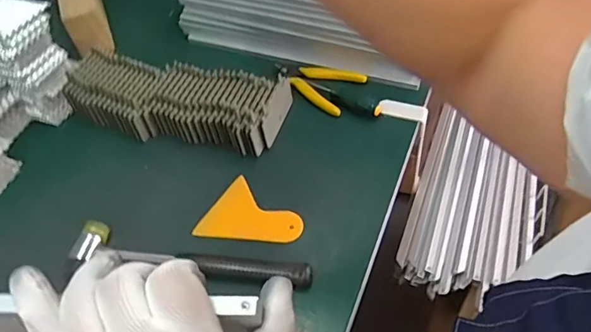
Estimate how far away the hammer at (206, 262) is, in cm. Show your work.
Opposite edges: (74, 242), (312, 270)
Real size across the line of sight ≈ 23.7 cm
Apparent size = sqrt((312 - 74)^2 + (270 - 242)^2) = 240 px
Focal length ≈ 490 px
Depth = focal length * real size / apparent size = 490 * 23.7 / 240 = 48.4 cm
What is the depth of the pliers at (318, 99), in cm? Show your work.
Opposite edges: (276, 66), (368, 82)
Real size across the line of sight ≈ 12.2 cm
Apparent size = sqrt((368 - 276)^2 + (82 - 66)^2) = 93 px
Depth = focal length * real size / apparent size = 490 * 12.2 / 93 = 64.3 cm
